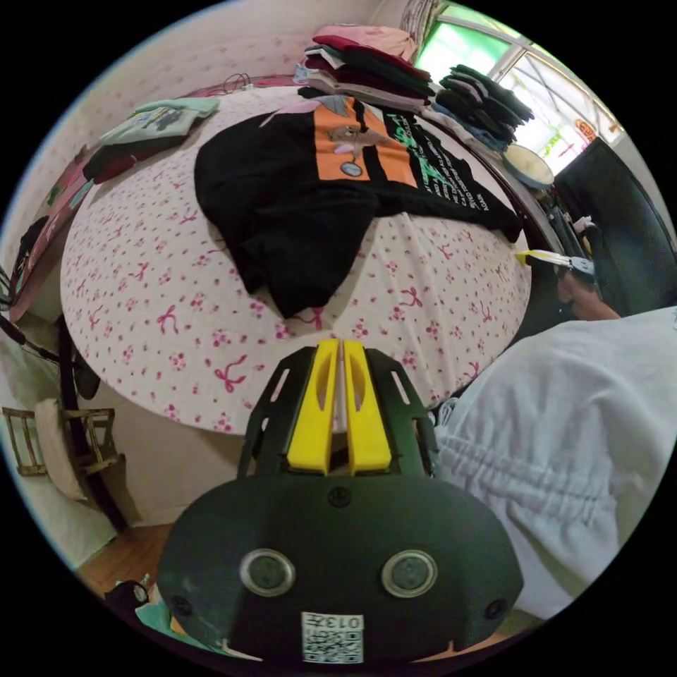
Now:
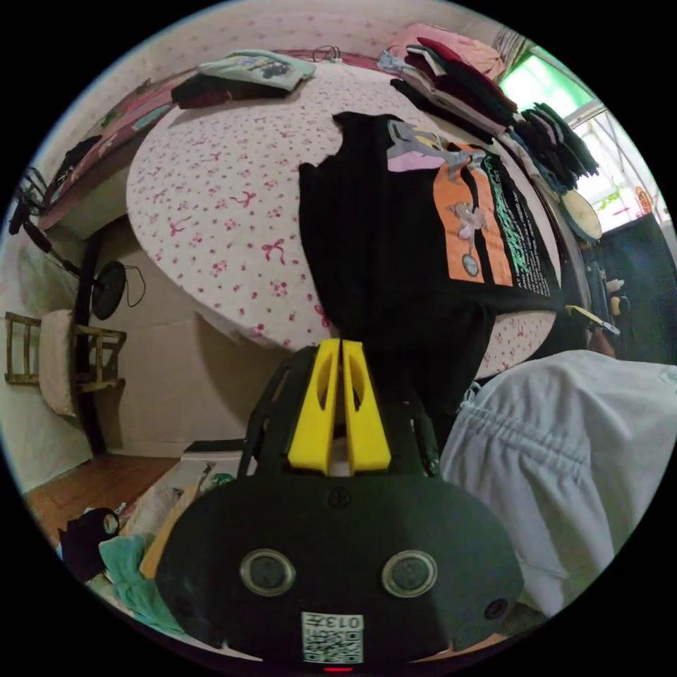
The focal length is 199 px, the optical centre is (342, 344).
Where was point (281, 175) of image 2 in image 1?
[170, 233]
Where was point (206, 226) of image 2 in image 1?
[114, 312]
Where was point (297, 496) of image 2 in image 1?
on the gripper
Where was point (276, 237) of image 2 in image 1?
[167, 305]
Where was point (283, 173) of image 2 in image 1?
[173, 229]
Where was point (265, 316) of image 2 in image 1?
[173, 397]
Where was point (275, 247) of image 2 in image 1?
[167, 316]
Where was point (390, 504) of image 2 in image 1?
on the gripper
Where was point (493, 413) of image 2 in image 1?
[471, 444]
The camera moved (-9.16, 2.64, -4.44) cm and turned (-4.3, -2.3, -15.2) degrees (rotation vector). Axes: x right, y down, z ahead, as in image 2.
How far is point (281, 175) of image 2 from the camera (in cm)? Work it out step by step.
In image 1: (170, 233)
Lens distortion: too large to triangulate
Depth by eye ≈ 22.7 cm
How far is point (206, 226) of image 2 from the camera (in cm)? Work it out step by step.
In image 1: (114, 312)
Lens distortion: too large to triangulate
Depth by eye ≈ 20.2 cm
